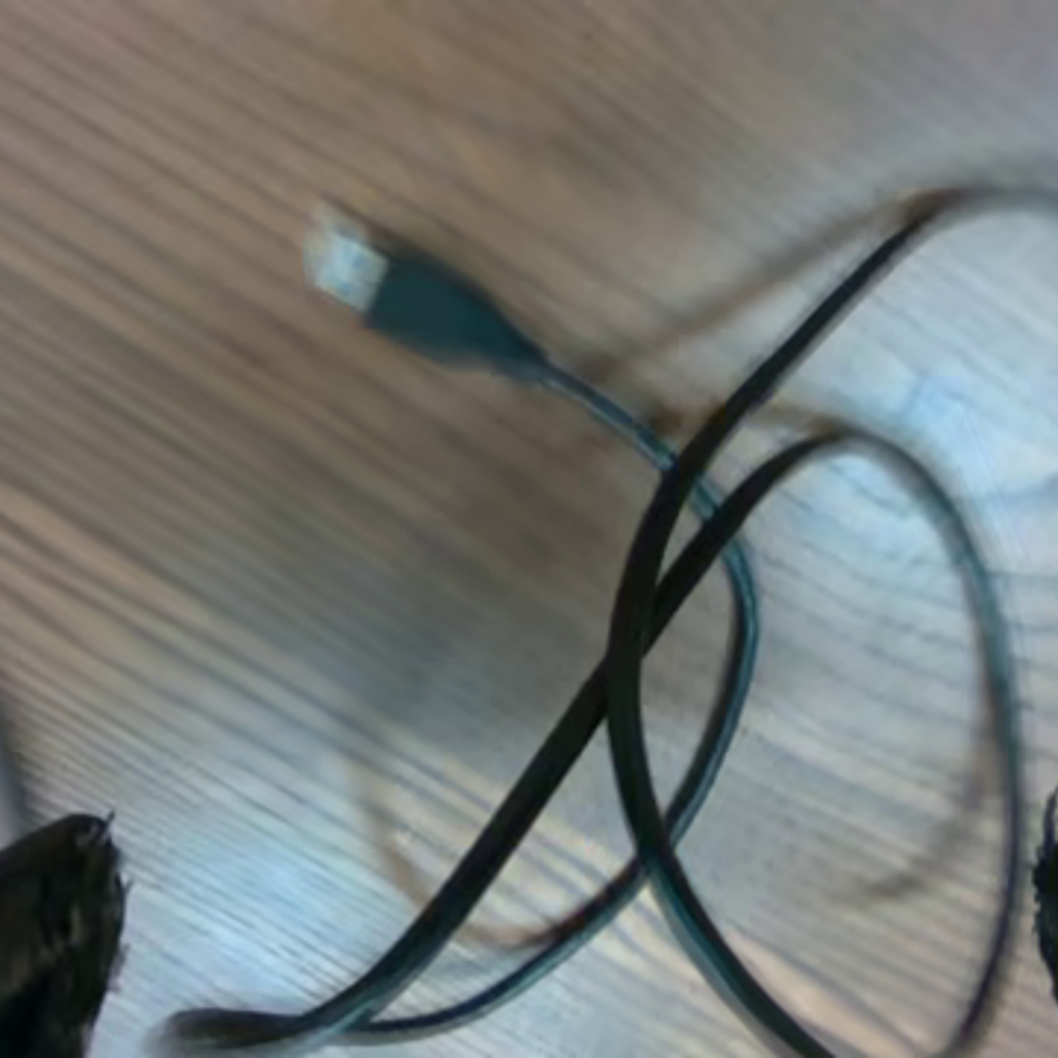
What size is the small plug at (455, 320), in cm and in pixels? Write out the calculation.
Real span ≈ 5.3 cm
Edges: (305, 245), (542, 363)
Apparent span = sqrt((542 - 305)^2 + (363 - 245)^2) = 265 px
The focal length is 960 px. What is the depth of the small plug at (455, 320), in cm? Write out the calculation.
Depth = focal length * real span / apparent span = 960 * 5.3 / 265 = 19.2 cm
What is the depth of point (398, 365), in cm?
19.6
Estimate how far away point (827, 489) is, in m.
0.199
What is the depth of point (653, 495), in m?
0.200
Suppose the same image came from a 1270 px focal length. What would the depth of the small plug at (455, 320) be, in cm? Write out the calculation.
Depth = focal length * real span / apparent span = 1270 * 5.3 / 265 = 25.4 cm
